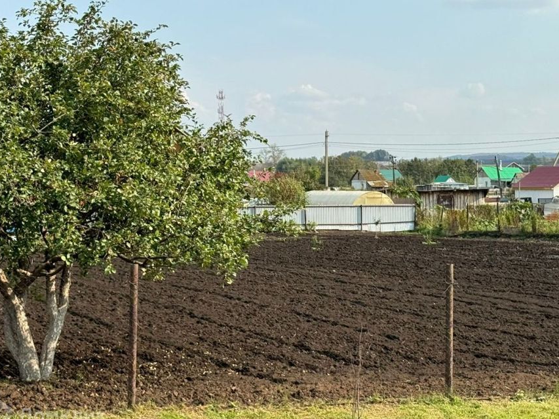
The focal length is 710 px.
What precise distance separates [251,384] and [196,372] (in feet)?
3.15

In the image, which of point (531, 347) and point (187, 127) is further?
point (531, 347)

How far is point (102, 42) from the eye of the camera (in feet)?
26.0

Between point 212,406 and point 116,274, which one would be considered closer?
point 212,406

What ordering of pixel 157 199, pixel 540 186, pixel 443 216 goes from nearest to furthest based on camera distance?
pixel 157 199 < pixel 443 216 < pixel 540 186

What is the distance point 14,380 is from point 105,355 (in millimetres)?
1531

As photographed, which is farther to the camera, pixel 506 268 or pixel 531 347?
pixel 506 268

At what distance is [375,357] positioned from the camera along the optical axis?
31.5 ft

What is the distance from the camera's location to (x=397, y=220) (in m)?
39.8

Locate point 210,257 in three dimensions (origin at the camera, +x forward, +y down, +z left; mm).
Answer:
(7415, 500, 714)

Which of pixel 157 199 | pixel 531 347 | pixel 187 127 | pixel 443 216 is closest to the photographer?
pixel 157 199

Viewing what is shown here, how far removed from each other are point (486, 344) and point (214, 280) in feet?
25.1

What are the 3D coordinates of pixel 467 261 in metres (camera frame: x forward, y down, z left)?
(21.54, 1.57, -5.66)

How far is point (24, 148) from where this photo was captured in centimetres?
696

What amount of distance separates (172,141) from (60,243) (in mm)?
2061

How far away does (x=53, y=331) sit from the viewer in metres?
8.17

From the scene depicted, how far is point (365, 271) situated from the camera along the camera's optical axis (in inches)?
753

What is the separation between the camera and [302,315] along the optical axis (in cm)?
1249

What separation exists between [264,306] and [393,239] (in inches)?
695

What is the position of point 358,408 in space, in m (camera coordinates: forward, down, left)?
(6.50, 1.81, -0.71)

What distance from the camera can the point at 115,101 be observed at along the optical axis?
23.2ft

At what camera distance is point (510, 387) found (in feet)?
25.9

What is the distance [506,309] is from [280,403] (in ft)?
24.8
